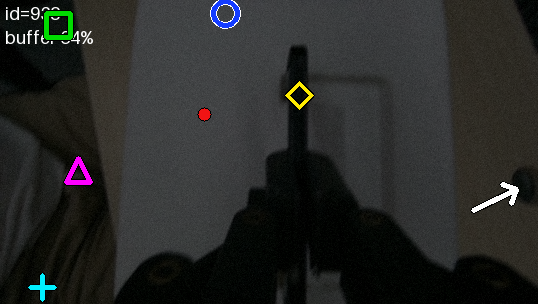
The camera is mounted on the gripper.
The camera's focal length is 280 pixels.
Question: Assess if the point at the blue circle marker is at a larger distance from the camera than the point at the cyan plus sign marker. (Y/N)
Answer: N

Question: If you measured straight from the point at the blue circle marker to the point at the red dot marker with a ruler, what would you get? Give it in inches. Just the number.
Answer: 2

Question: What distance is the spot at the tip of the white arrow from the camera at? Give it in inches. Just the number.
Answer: 14

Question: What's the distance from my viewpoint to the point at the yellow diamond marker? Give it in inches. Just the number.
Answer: 4

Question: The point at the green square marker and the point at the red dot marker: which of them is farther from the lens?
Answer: point at the green square marker

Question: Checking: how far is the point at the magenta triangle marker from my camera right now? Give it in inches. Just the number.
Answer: 16

